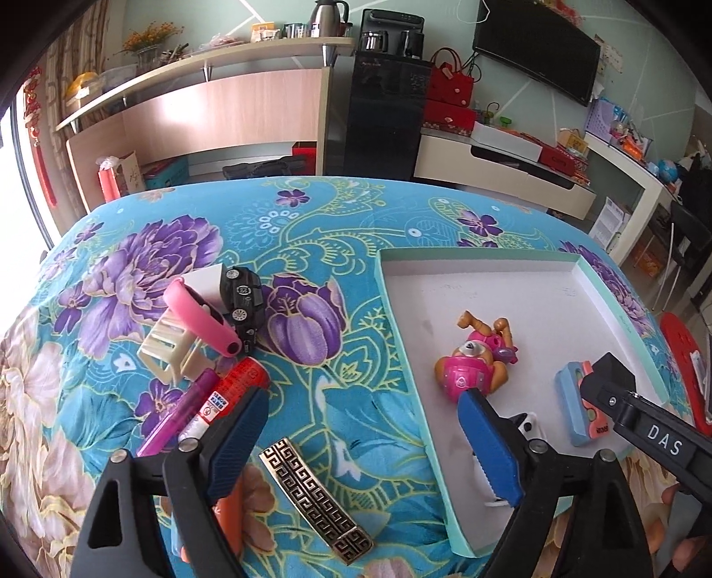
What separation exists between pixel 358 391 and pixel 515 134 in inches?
64.03

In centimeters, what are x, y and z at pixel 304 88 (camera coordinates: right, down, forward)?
(-26.3, -104.8, 93.0)

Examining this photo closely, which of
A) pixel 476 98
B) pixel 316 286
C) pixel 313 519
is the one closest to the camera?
pixel 313 519

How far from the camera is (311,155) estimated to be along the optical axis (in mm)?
1214

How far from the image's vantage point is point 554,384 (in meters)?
0.18

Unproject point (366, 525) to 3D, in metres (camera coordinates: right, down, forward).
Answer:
(0.003, 0.118, 0.119)

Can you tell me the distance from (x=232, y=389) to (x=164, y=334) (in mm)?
55

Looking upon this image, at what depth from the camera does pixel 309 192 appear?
327mm

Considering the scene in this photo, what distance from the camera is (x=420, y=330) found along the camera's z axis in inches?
8.28

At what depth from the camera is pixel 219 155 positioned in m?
1.28

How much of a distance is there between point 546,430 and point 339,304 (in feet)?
0.64

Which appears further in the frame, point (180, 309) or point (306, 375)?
point (306, 375)

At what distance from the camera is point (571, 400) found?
6.24 inches

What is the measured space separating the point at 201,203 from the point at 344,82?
1.20 m

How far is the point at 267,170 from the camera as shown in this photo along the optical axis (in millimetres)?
893

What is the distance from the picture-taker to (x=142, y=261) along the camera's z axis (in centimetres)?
23.3

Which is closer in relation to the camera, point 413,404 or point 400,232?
point 413,404

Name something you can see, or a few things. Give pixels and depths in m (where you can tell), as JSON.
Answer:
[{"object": "red tube", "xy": [232, 394]}, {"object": "pink-and-blue block", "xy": [574, 405], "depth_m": 0.154}, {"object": "low white cabinet", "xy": [499, 169], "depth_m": 1.142}, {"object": "pink band", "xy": [200, 316]}, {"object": "black-and-gold bar", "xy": [316, 496], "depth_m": 0.117}, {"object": "black toy car", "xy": [243, 298], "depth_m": 0.183}]
